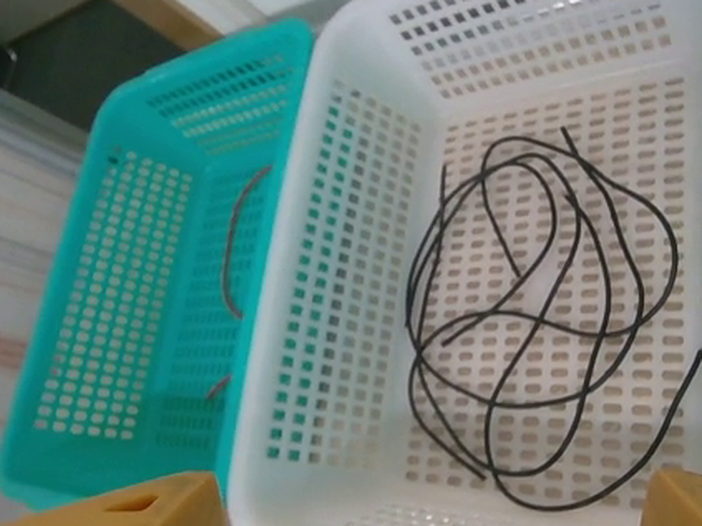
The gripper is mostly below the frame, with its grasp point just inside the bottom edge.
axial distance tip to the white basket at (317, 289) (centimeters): 29
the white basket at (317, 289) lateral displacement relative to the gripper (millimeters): left 72
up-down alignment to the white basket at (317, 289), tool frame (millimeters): down 123
